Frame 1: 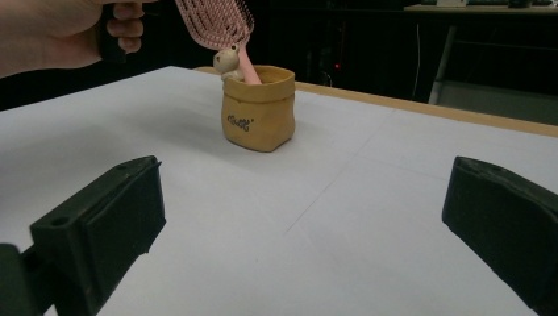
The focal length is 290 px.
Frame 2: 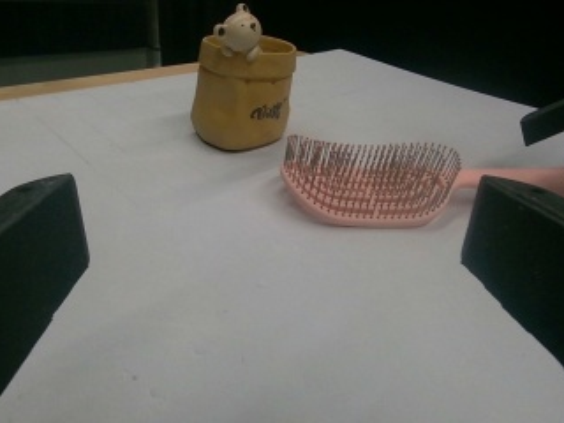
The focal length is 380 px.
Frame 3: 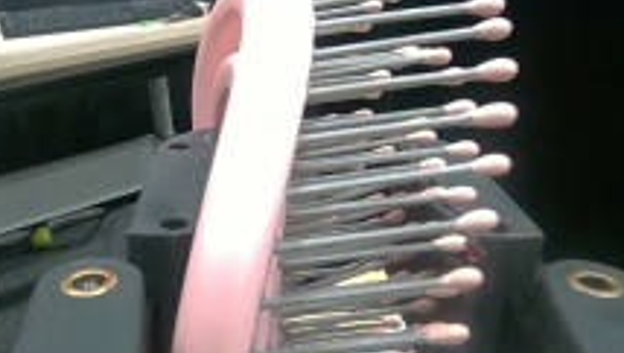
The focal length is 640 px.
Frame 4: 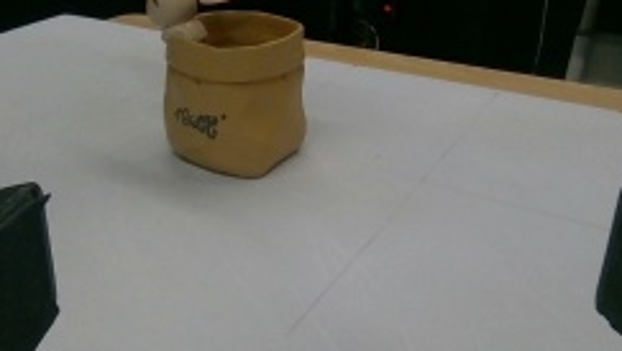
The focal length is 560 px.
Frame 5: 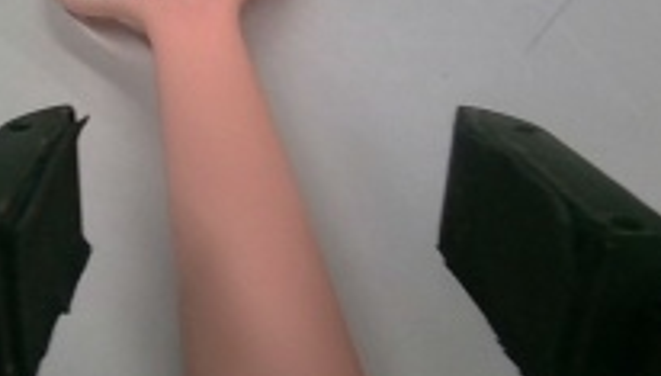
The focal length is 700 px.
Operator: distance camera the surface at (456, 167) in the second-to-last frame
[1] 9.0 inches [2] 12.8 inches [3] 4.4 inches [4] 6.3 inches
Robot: [2]
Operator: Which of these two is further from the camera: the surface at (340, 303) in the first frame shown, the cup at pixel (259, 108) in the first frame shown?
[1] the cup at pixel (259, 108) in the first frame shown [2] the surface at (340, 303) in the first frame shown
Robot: [1]
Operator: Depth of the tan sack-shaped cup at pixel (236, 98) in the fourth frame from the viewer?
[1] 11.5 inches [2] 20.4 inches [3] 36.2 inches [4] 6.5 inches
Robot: [1]
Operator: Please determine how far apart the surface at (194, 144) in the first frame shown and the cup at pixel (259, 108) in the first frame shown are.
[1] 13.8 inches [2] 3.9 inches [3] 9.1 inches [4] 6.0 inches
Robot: [2]
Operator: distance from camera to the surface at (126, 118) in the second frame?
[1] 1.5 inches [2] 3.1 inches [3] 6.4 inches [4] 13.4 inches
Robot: [4]
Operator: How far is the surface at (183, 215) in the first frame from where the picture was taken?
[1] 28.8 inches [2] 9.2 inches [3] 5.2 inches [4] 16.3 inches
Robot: [2]
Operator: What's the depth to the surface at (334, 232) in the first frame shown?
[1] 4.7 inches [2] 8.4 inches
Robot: [2]
